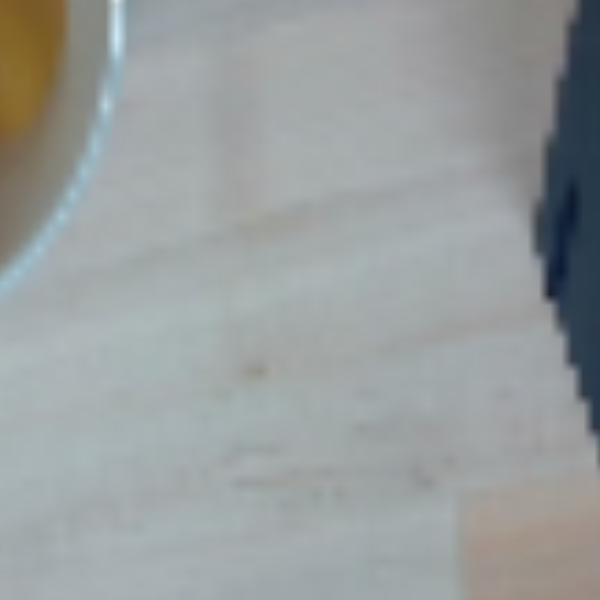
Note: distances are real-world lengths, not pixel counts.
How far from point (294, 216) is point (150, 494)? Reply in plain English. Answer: Estimated: 73 millimeters.
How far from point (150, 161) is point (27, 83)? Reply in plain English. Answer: Estimated: 48 millimeters.
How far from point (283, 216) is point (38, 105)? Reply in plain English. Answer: Estimated: 75 millimeters.
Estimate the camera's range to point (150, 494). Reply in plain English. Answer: Around 380 millimeters.
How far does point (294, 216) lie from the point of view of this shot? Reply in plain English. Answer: About 357 millimeters from the camera.
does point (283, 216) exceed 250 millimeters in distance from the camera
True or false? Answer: true
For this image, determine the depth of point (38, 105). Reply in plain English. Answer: 309 millimeters.
